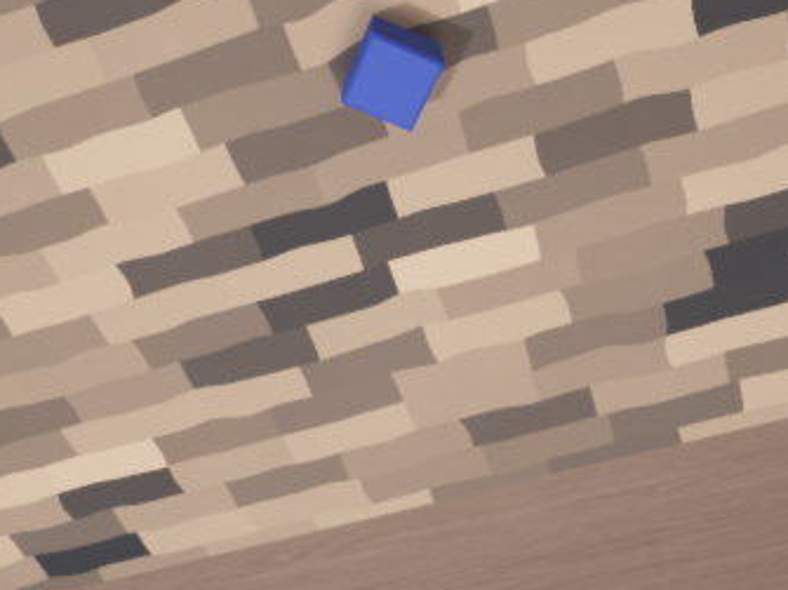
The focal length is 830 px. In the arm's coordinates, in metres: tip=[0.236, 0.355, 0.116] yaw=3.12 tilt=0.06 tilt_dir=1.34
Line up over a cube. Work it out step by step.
Cube: at (391, 74)
Spot straight below the gripper: (394, 46)
Offset right in the image ≈ -0.001 m
Offset up in the image ≈ -0.008 m
Image right, in the arm's axes = (cos(yaw), sin(yaw)) = (cos(3.12), sin(3.12)) = (-1.000, 0.022)
Image up, in the arm's axes = (-sin(yaw), cos(yaw)) = (-0.022, -1.000)
Move = offset right * image right + offset up * image up = -0.001 * (-1.000, 0.022) + (-0.008) * (-0.022, -1.000) = (0.001, 0.008) m
New position = tip + move = (0.236, 0.355) + (0.001, 0.008) = (0.237, 0.363) m
Distance to move = sqrt(0.001^2 + 0.008^2) = 0.008 m
Lined up to begin with (within 0.02 m)? 0.008 < 0.02, so yes
